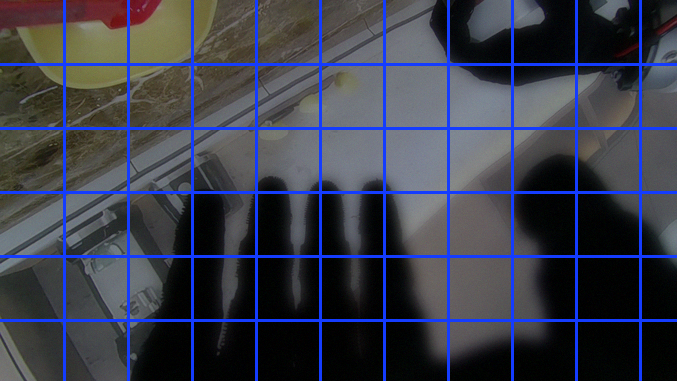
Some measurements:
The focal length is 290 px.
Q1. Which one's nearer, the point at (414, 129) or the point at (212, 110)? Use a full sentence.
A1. Comparing how far the point at (414, 129) and the point at (212, 110) are from the camera, the nearer is the point at (212, 110).

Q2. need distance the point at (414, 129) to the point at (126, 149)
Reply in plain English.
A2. Straight-line distance, the point at (414, 129) to the point at (126, 149): 456 mm.

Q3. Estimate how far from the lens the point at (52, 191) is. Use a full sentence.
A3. The estimated depth of the point at (52, 191) from the camera is 346 mm.

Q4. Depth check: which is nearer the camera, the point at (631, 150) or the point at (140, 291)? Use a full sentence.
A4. Out of the point at (631, 150) and the point at (140, 291), closest to the camera is the point at (140, 291).

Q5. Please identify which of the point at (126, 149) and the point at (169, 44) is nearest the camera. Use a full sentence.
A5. In this photo, of the point at (126, 149) and the point at (169, 44), the one closer to the camera is the point at (169, 44).

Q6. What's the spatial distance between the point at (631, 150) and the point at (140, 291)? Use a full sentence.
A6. The distance of the point at (631, 150) from the point at (140, 291) is about 1095 mm.

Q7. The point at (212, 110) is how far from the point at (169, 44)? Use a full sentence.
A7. A straight line from the point at (169, 44) to the point at (212, 110) would be 283 mm long.

